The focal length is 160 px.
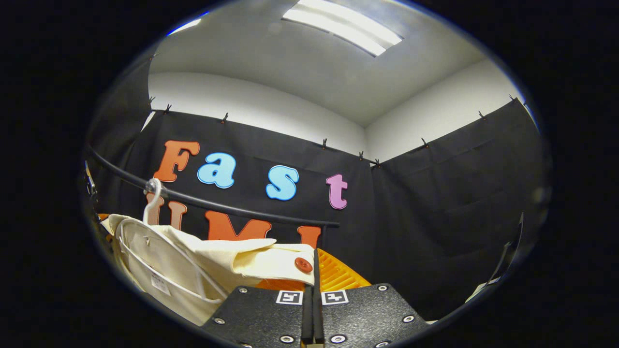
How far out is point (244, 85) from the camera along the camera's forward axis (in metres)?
1.565

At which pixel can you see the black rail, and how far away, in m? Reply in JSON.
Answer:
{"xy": [227, 209], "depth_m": 0.264}

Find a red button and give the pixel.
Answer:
[303,265]

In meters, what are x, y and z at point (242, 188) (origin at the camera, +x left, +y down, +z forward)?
(0.406, 0.075, 0.857)

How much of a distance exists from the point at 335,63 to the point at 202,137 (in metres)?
1.646

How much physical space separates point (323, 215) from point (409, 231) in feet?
2.089

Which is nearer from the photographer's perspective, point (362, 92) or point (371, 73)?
point (371, 73)

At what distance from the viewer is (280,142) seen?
109.3 cm

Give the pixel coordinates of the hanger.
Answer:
(169, 282)

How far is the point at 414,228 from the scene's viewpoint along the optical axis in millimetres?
840

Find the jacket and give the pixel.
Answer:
(193, 256)

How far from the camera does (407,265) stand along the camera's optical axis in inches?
28.73

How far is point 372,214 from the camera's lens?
3.731 ft

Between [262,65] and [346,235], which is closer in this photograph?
[346,235]

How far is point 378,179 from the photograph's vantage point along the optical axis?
4.262 feet

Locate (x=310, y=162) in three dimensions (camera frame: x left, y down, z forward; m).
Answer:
(0.001, -0.128, 1.115)

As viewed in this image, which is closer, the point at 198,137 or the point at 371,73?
the point at 198,137

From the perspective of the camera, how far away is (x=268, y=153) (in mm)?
1013

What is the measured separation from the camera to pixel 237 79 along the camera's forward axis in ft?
5.060

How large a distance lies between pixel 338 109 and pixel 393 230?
1.923m

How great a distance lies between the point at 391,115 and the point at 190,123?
7.441 ft
